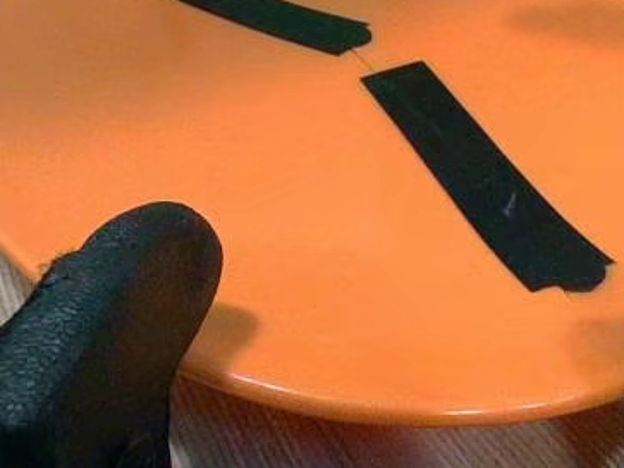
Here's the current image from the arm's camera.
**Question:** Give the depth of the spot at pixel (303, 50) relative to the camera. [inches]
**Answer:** I'd estimate 7.2 inches.

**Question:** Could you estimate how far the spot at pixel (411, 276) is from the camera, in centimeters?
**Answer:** Roughly 12.6 centimeters.

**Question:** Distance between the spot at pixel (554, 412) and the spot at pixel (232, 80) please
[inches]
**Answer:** That's roughly 4.4 inches.

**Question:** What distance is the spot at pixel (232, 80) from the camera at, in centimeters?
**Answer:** Somewhere near 17.4 centimeters.

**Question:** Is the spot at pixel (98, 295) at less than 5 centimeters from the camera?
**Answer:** nope

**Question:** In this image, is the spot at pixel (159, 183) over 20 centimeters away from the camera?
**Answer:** nope

